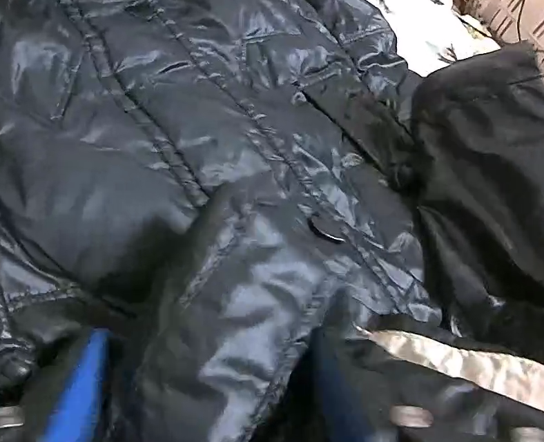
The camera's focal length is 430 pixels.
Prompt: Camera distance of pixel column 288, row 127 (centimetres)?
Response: 21.5 cm

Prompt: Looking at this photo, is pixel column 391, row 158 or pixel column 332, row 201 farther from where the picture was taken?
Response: pixel column 391, row 158

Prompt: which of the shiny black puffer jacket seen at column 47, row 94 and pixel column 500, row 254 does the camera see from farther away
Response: pixel column 500, row 254

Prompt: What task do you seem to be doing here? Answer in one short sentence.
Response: You seem to be handling a piece of clothing, perhaps to fold or arrange it.

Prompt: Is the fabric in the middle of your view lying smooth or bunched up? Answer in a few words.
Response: Bunched up and wrinkled

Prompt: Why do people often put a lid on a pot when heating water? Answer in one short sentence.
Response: A lid keeps the heat in, so the water boils faster.

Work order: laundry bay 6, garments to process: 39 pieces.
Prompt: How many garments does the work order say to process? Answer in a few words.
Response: 39 pieces

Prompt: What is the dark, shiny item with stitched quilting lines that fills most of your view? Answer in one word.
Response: Jacket

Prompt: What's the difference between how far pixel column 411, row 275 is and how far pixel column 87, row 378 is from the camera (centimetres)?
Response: 10.6 cm

